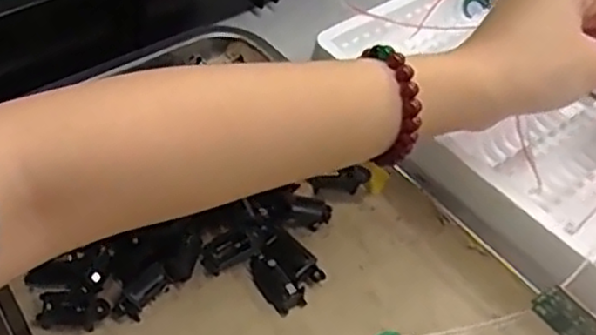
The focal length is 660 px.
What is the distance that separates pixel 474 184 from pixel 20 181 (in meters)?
0.265

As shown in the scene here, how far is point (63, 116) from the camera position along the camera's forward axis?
0.816ft

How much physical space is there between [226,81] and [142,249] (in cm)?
12.9

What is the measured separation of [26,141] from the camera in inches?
9.40

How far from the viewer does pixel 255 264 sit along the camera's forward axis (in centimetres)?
38.3

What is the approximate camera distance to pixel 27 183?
0.777 feet

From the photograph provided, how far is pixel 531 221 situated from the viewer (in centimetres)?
39.5

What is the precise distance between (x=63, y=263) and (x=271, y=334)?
0.117 m

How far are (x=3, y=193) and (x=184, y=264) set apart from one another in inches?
5.98

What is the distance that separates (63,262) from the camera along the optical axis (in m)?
0.353

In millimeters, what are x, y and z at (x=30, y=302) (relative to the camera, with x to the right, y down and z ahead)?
(-145, 75, 345)

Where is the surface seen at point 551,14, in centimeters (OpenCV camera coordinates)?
(12.0, -7.8, 36.7)

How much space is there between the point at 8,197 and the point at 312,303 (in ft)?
0.638

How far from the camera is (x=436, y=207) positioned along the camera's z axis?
0.421 meters

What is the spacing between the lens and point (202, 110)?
27.6cm

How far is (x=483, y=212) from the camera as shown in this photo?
0.410 m

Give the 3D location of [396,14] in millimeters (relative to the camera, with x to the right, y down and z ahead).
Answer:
(66, -111, 502)

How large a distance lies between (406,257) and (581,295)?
0.270ft
